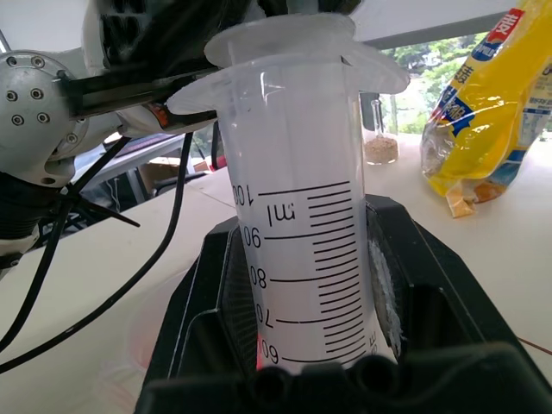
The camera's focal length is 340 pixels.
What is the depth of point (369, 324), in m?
0.087
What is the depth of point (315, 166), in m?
0.075
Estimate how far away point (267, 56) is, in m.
0.071
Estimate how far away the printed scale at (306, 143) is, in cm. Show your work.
Actual span ≈ 8.4 cm
Edge pixels: (263, 20), (377, 344)
Span in pixels = sqrt((377 - 263)^2 + (344 - 20)^2) = 343 px
Depth = focal length * actual span / span in pixels = 340 * 8.4 / 343 = 8.3 cm
